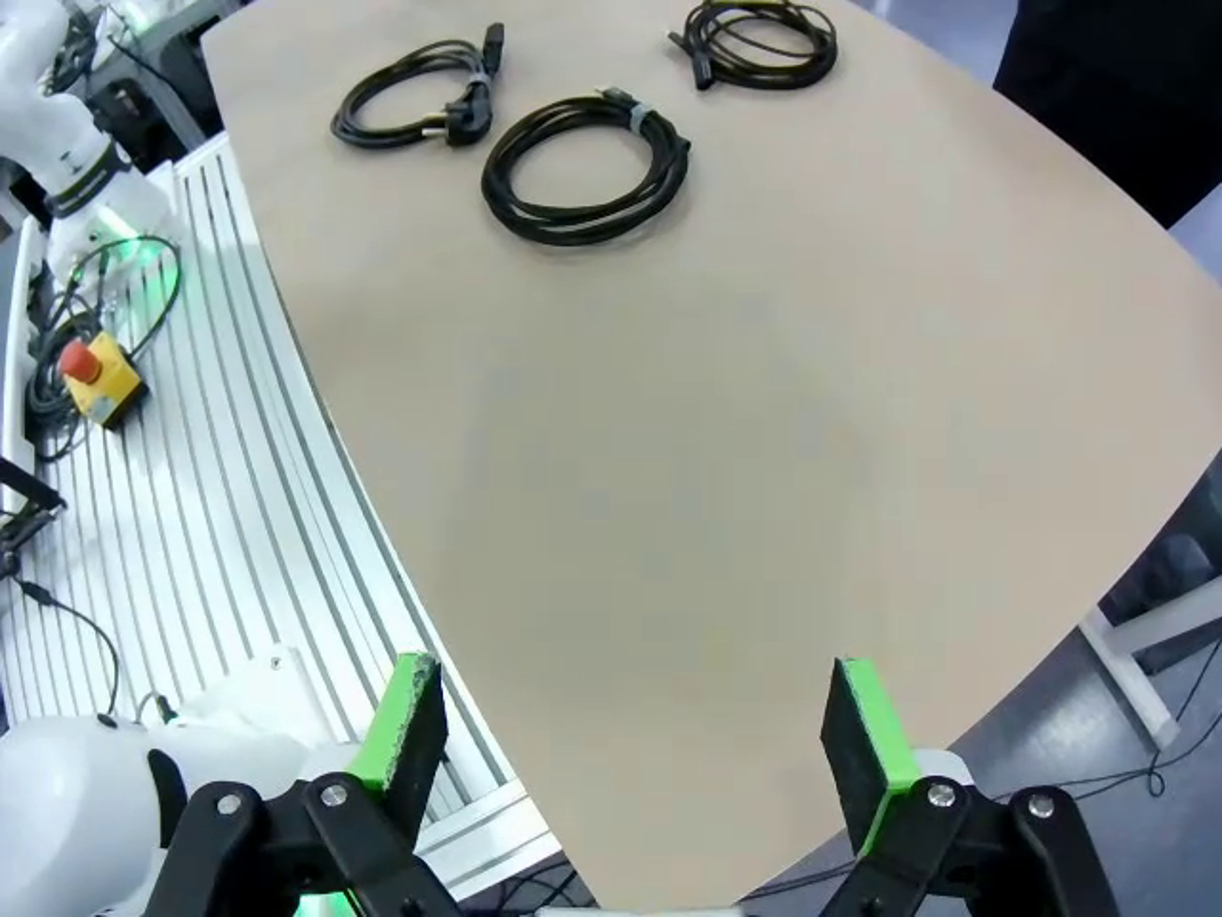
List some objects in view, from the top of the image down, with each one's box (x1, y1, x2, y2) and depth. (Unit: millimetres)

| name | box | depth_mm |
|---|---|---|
| coiled black cable | [668, 0, 838, 92] | 527 |
| coiled black cable | [330, 23, 504, 149] | 491 |
| coiled black cable | [481, 88, 691, 246] | 442 |
| coiled black cable | [25, 235, 181, 462] | 641 |
| red emergency stop button | [59, 338, 103, 384] | 561 |

